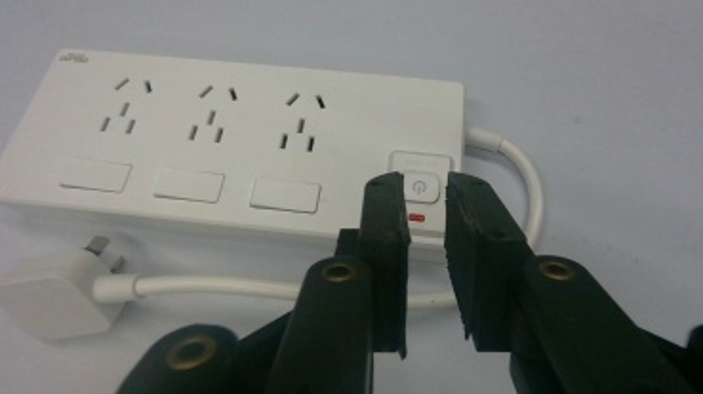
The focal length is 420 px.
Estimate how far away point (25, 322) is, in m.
0.168
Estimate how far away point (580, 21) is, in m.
0.252
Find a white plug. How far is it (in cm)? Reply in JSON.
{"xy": [50, 295], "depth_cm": 15.9}
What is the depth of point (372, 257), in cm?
7.9
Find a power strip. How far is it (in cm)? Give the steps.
Location: (242, 149)
Opposite edges: (17, 131), (459, 166)
Size in pixels = √((459 − 17)² + (166 − 131)²) = 443 px
Actual size ≈ 21.2 cm
Distance from the camera = focal length × actual size / size in pixels = 420 × 21.2 / 443 = 20.1 cm
